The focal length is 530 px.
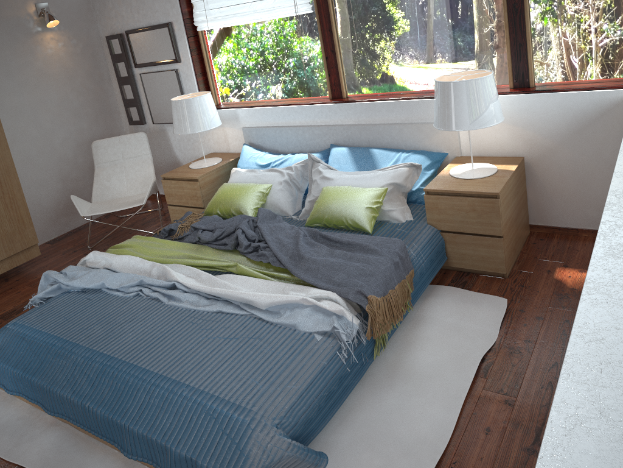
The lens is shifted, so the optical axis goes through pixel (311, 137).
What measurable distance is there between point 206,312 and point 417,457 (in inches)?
45.1

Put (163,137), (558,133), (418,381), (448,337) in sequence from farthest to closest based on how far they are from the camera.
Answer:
(163,137)
(558,133)
(448,337)
(418,381)

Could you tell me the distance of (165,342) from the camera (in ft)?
7.79

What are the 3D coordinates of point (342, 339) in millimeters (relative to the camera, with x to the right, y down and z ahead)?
(126, 826, 2177)

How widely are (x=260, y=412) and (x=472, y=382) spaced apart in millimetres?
937

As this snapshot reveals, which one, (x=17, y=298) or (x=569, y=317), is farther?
(x=17, y=298)

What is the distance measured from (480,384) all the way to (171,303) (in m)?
1.49

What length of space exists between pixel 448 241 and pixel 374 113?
113cm

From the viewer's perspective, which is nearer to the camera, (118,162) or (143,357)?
(143,357)

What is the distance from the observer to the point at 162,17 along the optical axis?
4.72 m

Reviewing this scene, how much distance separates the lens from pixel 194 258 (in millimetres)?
3019

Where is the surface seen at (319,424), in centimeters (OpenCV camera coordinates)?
(3, 108, 200)

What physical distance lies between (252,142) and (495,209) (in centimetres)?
225

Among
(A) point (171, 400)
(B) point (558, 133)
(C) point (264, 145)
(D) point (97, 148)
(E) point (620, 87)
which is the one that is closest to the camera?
(A) point (171, 400)

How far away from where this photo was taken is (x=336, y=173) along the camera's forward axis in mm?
3527

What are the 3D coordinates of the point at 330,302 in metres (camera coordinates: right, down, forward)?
(0.08, 0.71, 2.28)

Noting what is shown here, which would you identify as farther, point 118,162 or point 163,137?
point 163,137

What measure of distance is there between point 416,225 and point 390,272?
70cm

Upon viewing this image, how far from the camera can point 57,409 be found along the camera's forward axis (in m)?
2.34

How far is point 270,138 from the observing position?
4385 millimetres

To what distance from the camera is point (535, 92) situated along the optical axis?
3204 mm

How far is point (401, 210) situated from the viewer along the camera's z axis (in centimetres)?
324

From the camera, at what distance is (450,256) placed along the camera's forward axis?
122 inches
